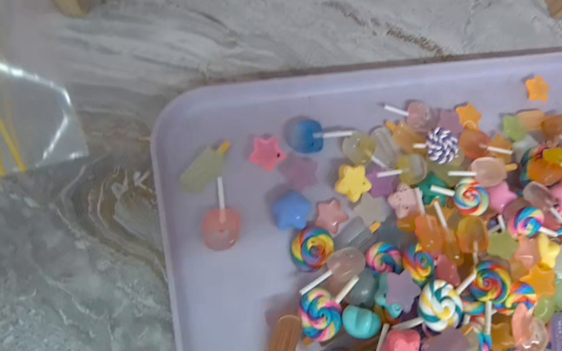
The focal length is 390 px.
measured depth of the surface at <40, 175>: 10.0in
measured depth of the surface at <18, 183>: 10.0in
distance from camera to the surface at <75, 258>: 9.6in
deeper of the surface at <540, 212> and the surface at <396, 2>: The surface at <396, 2>
